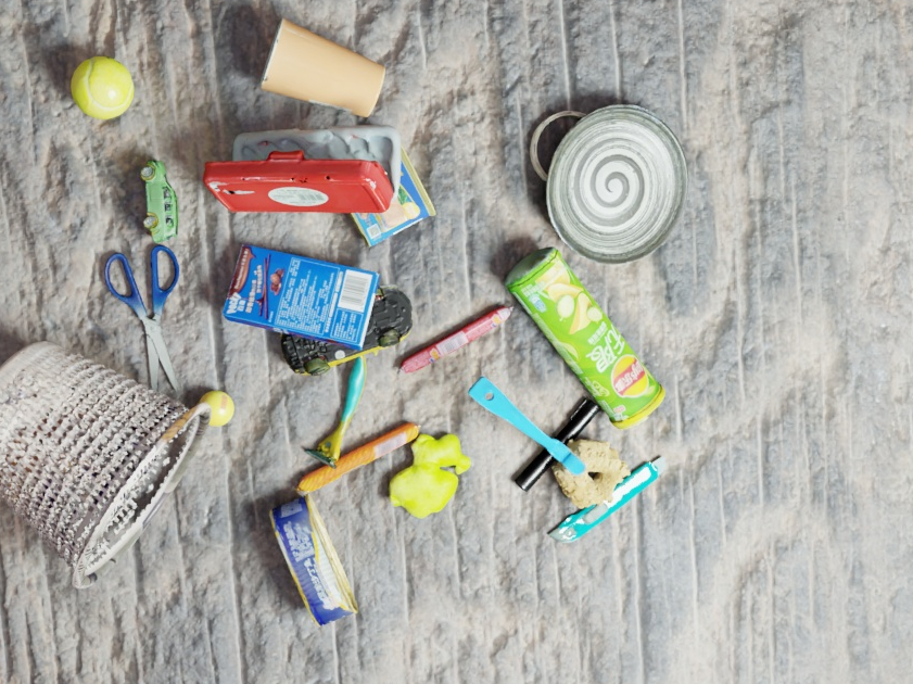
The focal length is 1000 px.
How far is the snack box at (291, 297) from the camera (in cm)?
109.2
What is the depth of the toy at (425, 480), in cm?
115.0
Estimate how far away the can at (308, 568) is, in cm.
112.7
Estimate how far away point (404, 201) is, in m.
1.072
